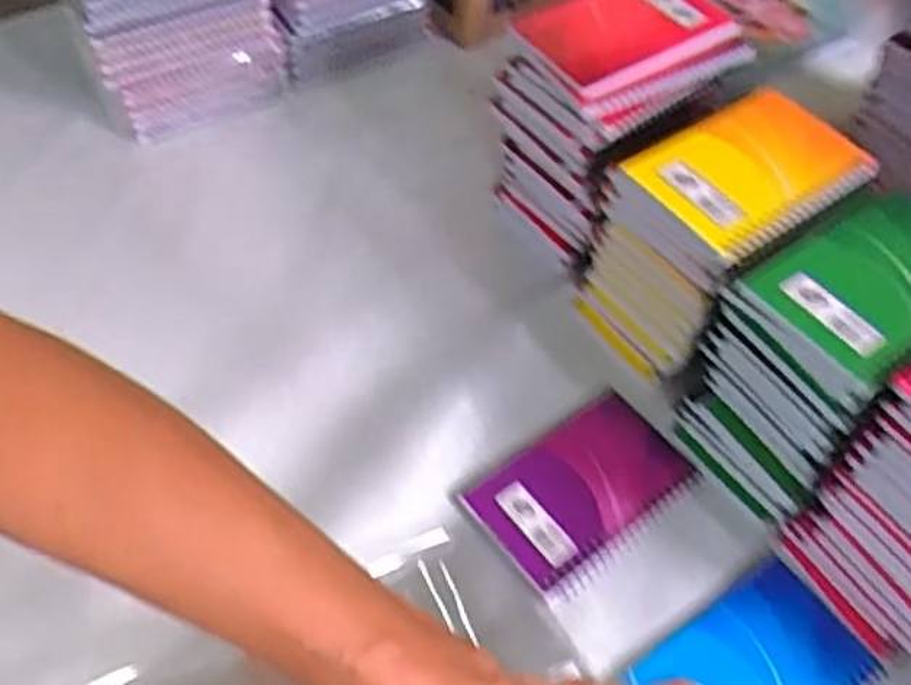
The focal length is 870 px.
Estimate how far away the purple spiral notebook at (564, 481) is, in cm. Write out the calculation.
Edges: (500, 546), (650, 425)
Actual span ≈ 12.0 cm
Span in the image = √((650 - 500)² + (546 - 425)²) = 193 px
Depth = focal length × actual span / span in the image = 870 × 12.0 / 193 = 54.1 cm
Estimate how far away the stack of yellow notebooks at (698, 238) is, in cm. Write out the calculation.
Edges: (589, 326), (808, 109)
Actual span ≈ 20.5 cm
Span in the image = √((808 - 589)² + (326 - 109)²) = 308 px
Depth = focal length × actual span / span in the image = 870 × 20.5 / 308 = 57.9 cm
